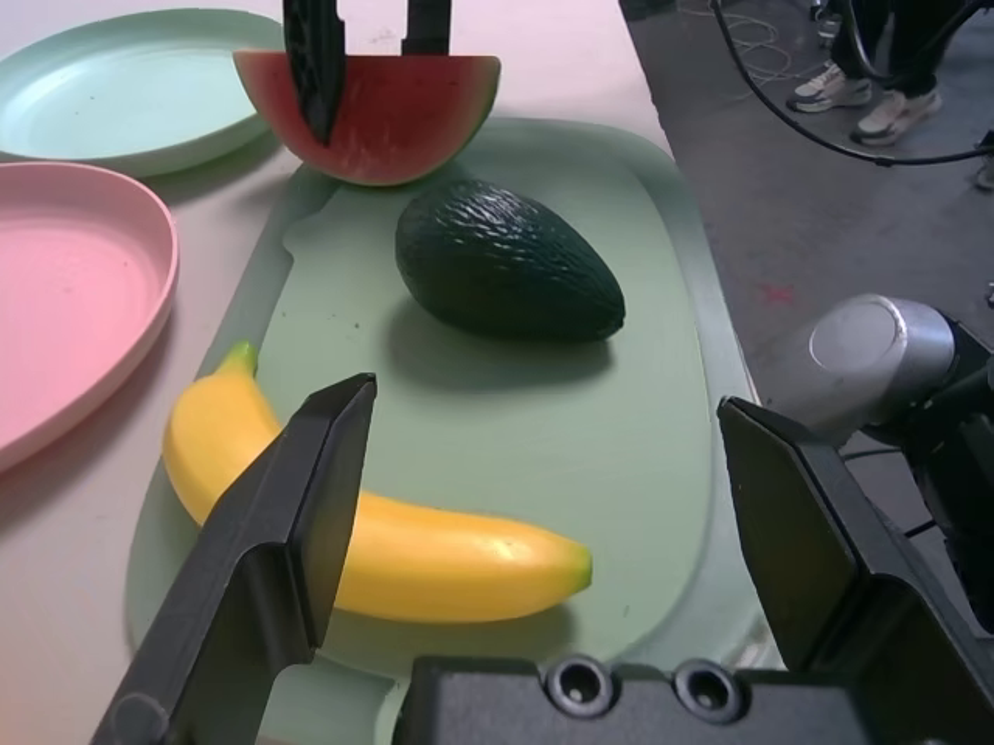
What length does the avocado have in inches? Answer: approximately 3.7 inches
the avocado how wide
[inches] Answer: approximately 2.1 inches
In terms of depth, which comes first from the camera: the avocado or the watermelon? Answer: the avocado
